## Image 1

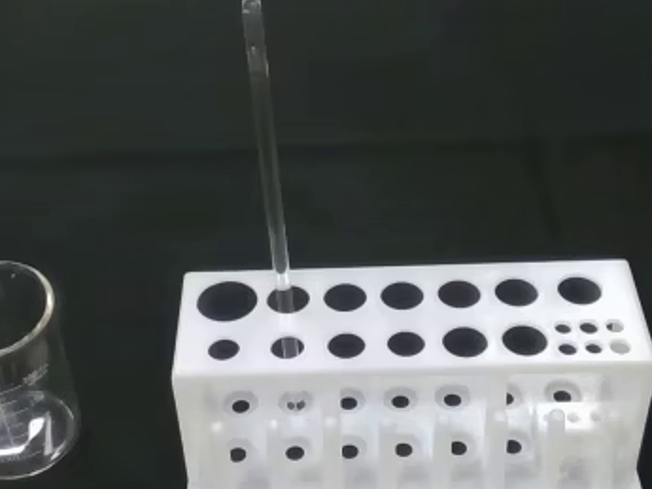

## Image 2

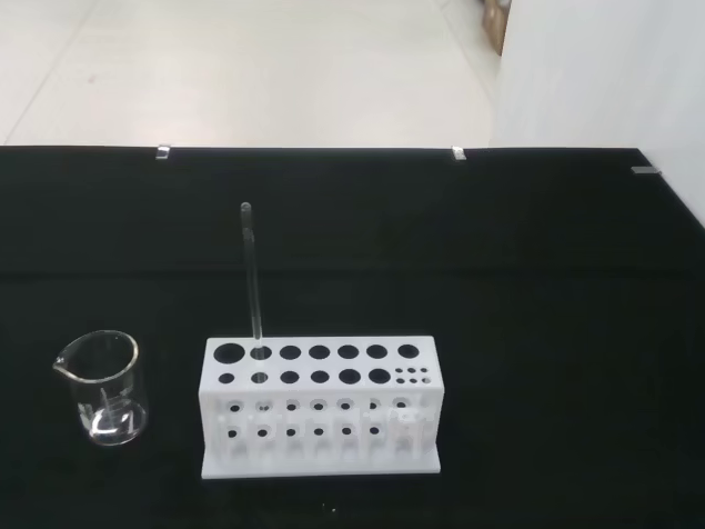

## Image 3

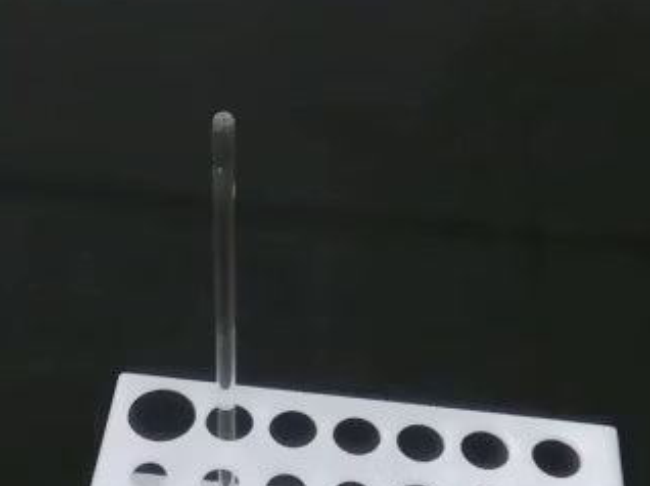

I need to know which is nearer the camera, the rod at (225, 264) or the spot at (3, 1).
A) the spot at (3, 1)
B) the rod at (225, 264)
B
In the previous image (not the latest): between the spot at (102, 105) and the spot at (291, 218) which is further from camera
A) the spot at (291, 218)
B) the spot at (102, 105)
B
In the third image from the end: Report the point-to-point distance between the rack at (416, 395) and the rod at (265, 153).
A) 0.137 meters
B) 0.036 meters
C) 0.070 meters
A
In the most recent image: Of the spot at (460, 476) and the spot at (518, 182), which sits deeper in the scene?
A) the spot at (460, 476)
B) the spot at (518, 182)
B
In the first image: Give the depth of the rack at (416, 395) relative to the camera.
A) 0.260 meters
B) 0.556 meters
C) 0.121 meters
B
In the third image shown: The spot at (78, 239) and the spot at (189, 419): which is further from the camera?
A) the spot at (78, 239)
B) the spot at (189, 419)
A
